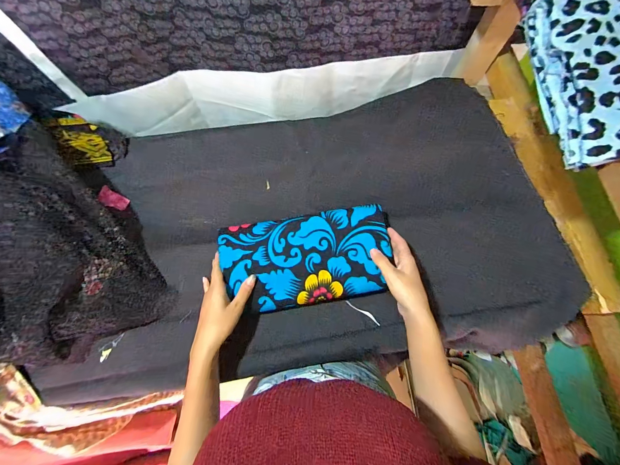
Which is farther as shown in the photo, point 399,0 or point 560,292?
point 399,0

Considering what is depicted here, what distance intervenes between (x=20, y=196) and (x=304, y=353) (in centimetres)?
49.3

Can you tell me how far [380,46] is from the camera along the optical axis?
2.064 ft

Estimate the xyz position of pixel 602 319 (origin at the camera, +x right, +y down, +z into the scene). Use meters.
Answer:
(0.501, 0.149, 0.471)

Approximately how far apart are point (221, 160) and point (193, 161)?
0.175ft

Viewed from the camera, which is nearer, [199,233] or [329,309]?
[329,309]

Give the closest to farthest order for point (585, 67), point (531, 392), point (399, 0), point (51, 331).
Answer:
point (585, 67) → point (51, 331) → point (531, 392) → point (399, 0)

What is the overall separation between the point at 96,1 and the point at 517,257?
2.847 ft

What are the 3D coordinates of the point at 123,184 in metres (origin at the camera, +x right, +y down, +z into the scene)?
(-0.365, -0.093, 0.537)

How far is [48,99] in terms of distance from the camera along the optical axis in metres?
0.600

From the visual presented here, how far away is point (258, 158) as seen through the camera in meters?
0.560

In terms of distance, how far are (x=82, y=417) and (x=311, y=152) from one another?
644 mm

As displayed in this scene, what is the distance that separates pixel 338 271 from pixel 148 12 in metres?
0.607

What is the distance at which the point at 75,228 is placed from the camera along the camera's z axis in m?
0.434

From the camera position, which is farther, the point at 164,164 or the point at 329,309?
the point at 164,164

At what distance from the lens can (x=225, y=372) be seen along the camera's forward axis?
420mm

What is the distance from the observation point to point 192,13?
533mm

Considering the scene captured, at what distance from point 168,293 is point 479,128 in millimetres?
686

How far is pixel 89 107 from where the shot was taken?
2.131 ft

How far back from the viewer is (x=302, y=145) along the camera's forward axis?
0.555 m

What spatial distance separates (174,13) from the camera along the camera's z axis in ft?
1.752

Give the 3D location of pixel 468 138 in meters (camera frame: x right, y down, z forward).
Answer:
(0.332, -0.196, 0.576)

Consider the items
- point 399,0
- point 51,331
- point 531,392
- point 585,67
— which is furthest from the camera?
point 399,0
